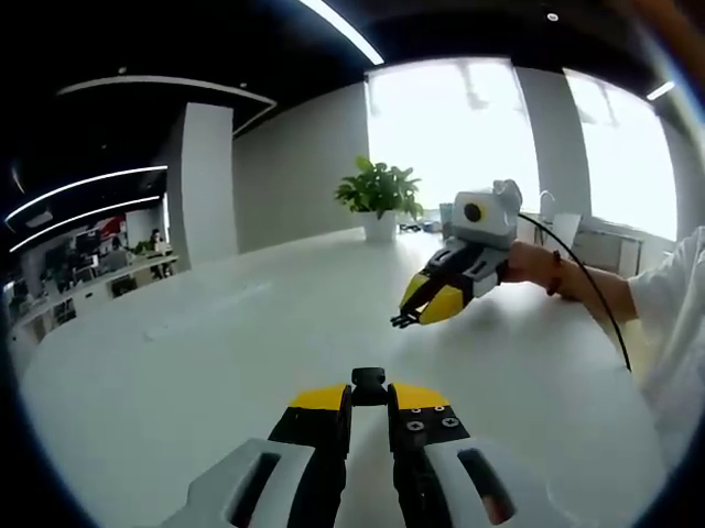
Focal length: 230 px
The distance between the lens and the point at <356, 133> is 223 cm.
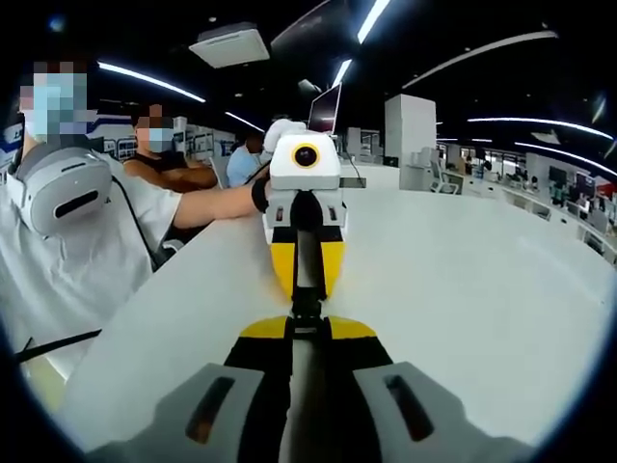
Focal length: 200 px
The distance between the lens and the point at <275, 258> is 17 cm.
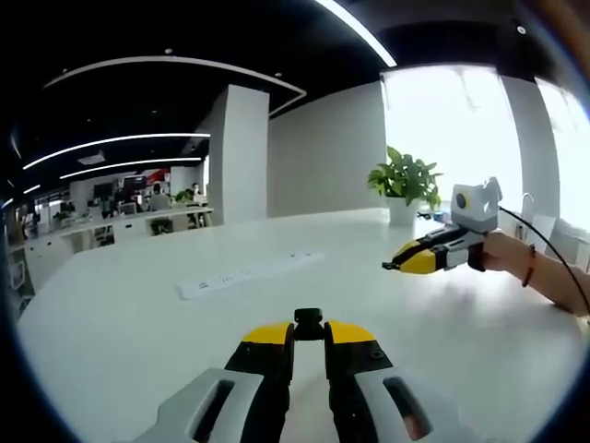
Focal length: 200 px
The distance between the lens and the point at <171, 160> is 458 cm.
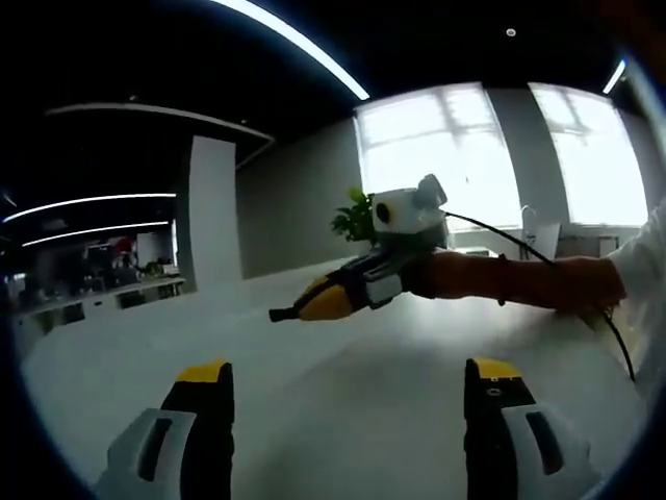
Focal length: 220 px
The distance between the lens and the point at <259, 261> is 347 cm.
